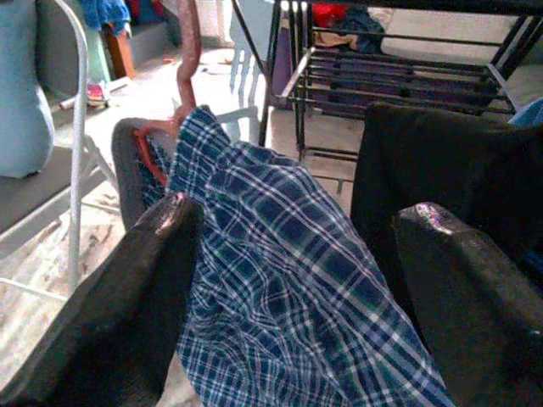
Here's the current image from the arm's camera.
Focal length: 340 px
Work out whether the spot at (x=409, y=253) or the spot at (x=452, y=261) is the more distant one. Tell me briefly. The spot at (x=409, y=253) is farther.
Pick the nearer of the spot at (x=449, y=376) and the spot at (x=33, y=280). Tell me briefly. That's the spot at (x=449, y=376).
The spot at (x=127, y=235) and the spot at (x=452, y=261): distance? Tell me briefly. 2.7 in or so.
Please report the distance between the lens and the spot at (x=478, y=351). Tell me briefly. I'd say 2.7 in.
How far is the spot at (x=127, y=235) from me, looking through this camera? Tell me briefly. Around 2.9 in.
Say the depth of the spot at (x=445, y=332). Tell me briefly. Around 3.1 in.
